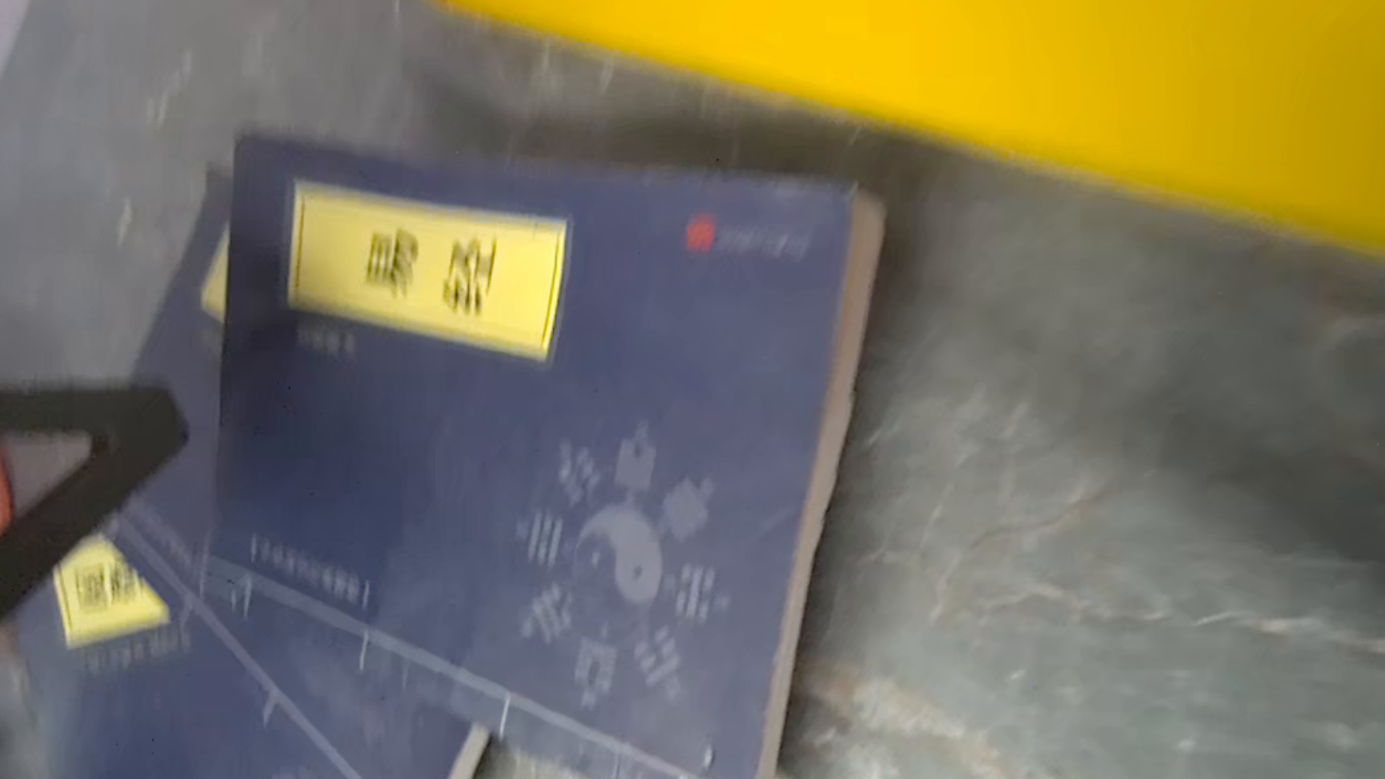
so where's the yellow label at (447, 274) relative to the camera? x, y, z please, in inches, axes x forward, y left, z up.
(9.4, 2.8, 1.0)
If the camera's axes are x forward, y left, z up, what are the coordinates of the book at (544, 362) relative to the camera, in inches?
(8.8, 1.6, 0.1)
